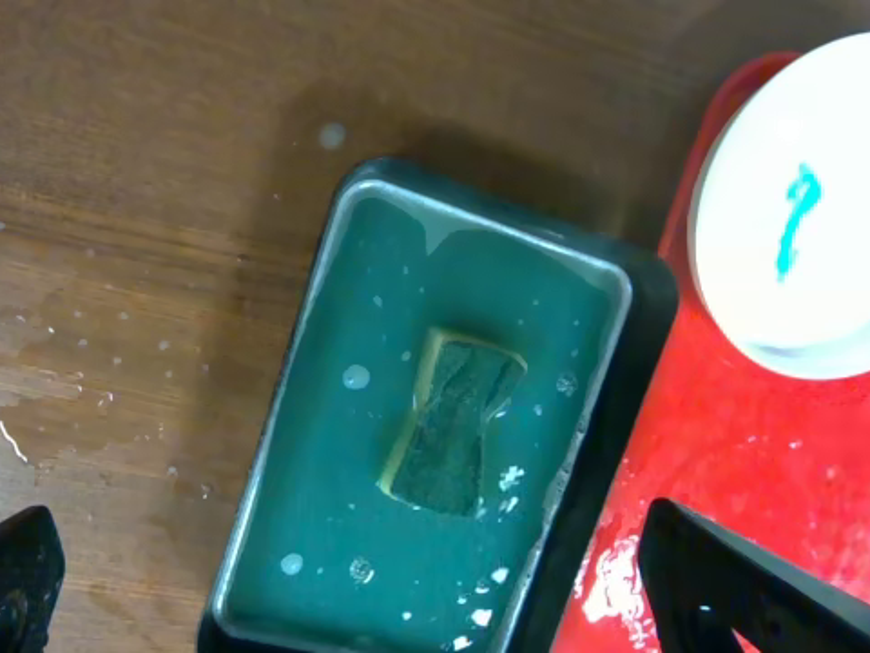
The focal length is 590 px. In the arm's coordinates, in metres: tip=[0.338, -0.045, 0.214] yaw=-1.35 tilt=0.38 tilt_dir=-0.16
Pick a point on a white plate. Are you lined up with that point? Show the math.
White plate: pixel (814, 200)
Spot straight below the gripper: (293, 351)
Error right in the picture ~ 0.310 m
Error up in the picture ~ 0.086 m
Picture right, in the arm's axes = (cos(yaw), sin(yaw)) = (cos(-1.35), sin(-1.35)) = (0.219, -0.976)
Picture up, in the arm's axes = (-sin(yaw), cos(yaw)) = (0.976, 0.219)
Move = error right * picture right + error up * picture up = 0.310 * (0.219, -0.976) + 0.086 * (0.976, 0.219) = (0.152, -0.284) m
Goal = tip + move = (0.338, -0.045) + (0.152, -0.284) = (0.490, -0.329) m
Length of the move = sqrt(0.152**2 + (-0.284)**2) = 0.322 m
Lined up (within 0.02 m)? 0.322 >= 0.02, so no
